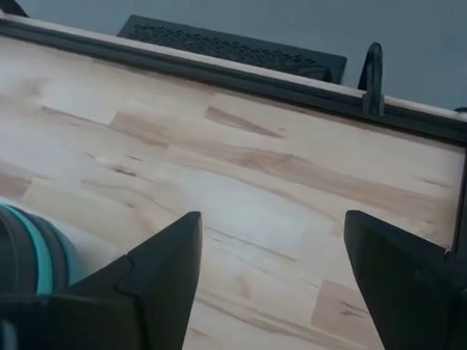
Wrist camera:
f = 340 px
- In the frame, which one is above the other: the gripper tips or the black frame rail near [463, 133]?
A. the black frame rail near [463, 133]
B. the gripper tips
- A
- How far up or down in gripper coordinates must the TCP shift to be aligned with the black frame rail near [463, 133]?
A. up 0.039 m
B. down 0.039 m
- B
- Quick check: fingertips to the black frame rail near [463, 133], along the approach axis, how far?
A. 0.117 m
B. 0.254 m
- B
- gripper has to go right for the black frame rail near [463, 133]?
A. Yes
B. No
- A
